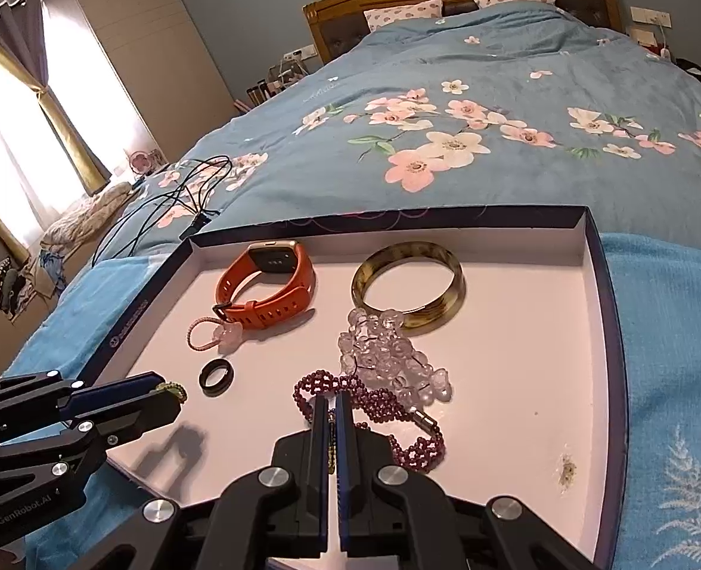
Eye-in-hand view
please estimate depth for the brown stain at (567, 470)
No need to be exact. ~0.11 m
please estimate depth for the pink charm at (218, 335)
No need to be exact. ~0.21 m
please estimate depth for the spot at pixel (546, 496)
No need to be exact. ~0.10 m
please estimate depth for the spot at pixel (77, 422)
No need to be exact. ~0.12 m
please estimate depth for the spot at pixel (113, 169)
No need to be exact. ~2.12 m
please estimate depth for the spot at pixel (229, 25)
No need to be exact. ~2.09 m
